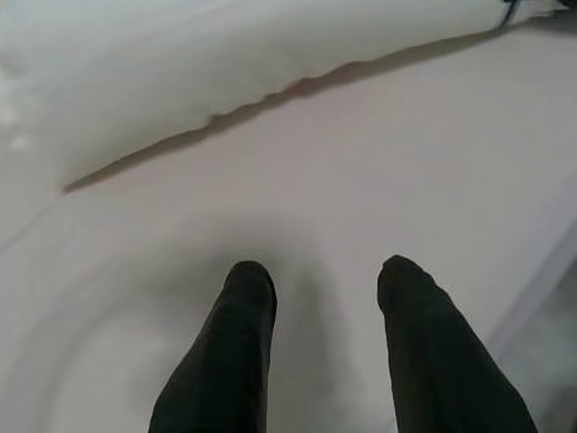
How far back from the lens is the surface at (159, 289) in millimeters?

232

Let me know the depth of the surface at (163, 289). (Unit: millimeters)

232

How much distance separates the camera from the surface at (311, 235) in millimeters?

235

How far away does the surface at (524, 181) sit from the point where this was shot in millimeters?

235

